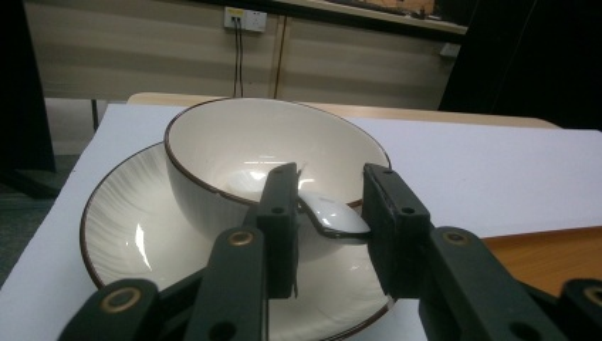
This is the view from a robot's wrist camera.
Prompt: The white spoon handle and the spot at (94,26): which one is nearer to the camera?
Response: The white spoon handle

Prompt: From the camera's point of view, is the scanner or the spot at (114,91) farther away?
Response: Not in the image

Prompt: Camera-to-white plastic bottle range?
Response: No white plastic bottle in this image

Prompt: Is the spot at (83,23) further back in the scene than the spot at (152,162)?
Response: Yes

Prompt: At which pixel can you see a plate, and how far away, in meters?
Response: (134,235), 0.167 meters

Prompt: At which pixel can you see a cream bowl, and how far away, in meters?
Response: (277,152), 0.204 meters

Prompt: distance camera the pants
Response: Not in the image

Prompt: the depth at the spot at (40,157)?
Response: 1.000 meters

